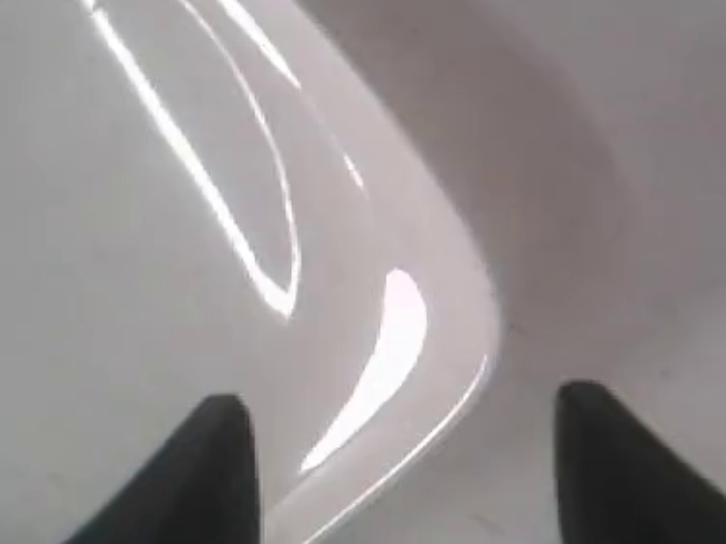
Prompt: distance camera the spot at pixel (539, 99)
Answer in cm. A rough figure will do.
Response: 20 centimetres

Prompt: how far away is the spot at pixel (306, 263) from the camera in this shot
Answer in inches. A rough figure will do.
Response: 9 inches

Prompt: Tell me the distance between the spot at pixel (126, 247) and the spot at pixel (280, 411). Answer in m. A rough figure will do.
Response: 0.06 metres

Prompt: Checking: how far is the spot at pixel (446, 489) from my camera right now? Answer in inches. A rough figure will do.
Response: 10 inches

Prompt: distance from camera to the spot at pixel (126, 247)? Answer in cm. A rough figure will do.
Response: 25 centimetres

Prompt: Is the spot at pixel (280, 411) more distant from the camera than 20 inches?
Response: no

